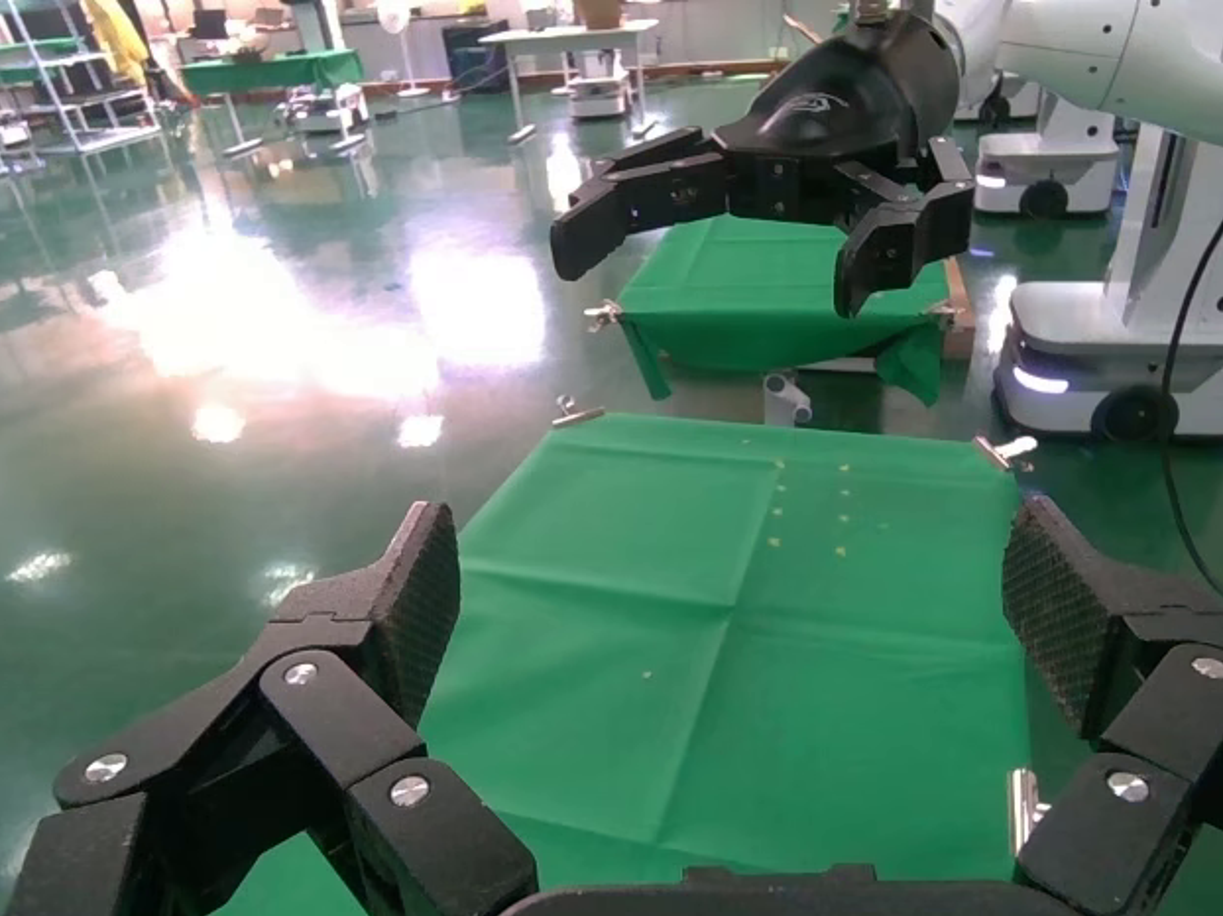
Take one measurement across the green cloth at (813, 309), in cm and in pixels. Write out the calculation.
Real size ≈ 51.1 cm
Edges: (622, 306), (924, 312)
Size in the image = √((924 - 622)² + (312 - 306)²) = 302 px
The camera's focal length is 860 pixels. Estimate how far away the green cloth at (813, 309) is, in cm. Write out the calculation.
Distance = focal length · real size / size in the image = 860 · 51.1 / 302 = 145.5 cm
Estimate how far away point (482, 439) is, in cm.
230.5
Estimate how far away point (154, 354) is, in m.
2.78
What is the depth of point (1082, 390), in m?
2.02
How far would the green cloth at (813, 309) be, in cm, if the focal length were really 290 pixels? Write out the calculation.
Distance = focal length · real size / size in the image = 290 · 51.1 / 302 = 49.1 cm
